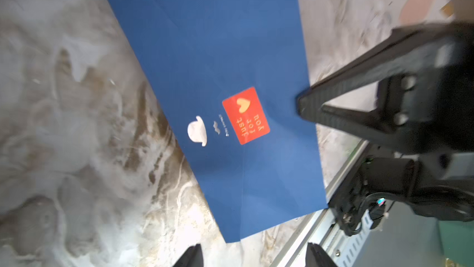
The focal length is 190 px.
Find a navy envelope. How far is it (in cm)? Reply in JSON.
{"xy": [212, 30], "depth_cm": 11.6}
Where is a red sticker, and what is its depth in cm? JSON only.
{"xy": [242, 105], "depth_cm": 13.5}
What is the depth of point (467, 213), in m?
0.20
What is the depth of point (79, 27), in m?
0.13
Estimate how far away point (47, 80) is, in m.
0.12
